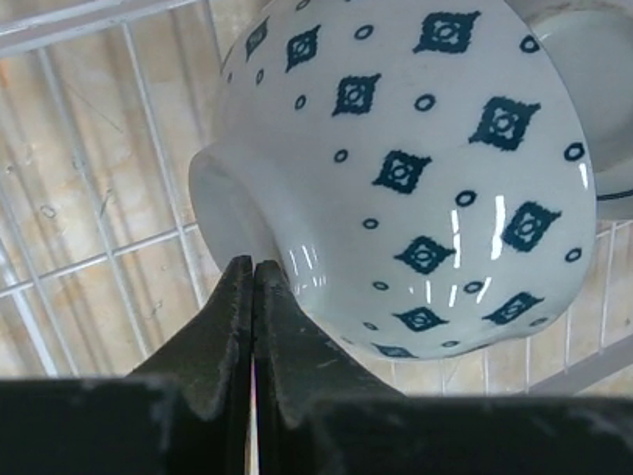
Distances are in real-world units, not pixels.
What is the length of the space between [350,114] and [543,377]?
0.355 meters

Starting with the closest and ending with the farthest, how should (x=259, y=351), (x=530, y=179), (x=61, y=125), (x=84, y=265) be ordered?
(x=259, y=351) < (x=530, y=179) < (x=61, y=125) < (x=84, y=265)

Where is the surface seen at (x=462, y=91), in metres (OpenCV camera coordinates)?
(0.030, -0.030, 0.127)

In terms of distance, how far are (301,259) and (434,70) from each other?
0.167ft

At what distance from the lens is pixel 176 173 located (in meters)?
0.253

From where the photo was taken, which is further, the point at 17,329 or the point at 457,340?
the point at 17,329

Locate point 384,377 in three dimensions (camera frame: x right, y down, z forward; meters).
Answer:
(0.038, 0.081, 0.365)

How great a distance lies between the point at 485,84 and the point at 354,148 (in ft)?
0.097

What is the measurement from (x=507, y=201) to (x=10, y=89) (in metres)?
0.177

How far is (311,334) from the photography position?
0.324 feet

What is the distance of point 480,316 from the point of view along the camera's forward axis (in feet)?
0.468

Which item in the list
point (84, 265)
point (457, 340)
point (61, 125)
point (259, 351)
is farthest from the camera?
point (84, 265)

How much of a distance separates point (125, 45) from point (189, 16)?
0.027 metres

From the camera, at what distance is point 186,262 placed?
273mm

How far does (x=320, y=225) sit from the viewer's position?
0.459ft

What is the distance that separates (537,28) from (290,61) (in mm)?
71

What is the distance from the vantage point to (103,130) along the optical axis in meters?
0.231

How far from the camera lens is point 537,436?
0.034m

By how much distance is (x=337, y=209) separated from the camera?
13.7 centimetres

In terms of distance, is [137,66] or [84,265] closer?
[137,66]

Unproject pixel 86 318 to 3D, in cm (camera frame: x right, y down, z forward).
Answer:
(-10.2, 3.6, 26.4)

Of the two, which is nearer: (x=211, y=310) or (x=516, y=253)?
(x=211, y=310)

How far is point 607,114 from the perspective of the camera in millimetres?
168
